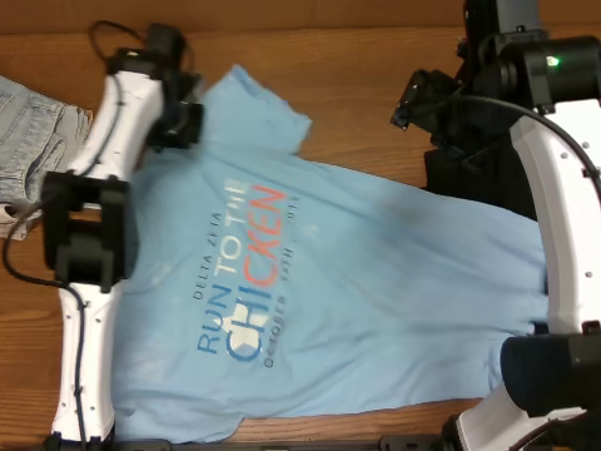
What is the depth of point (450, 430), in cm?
71.3
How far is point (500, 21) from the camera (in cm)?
51.6
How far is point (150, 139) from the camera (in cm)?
90.5
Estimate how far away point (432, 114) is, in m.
0.631
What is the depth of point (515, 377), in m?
0.500
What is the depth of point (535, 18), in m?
0.516
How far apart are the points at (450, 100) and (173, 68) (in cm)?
35.3
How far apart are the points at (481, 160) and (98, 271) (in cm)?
45.5
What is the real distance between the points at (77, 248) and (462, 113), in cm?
43.2
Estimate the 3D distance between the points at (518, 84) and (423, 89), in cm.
17.1
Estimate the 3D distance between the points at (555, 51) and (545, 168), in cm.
9.4
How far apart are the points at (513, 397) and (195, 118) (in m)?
0.600
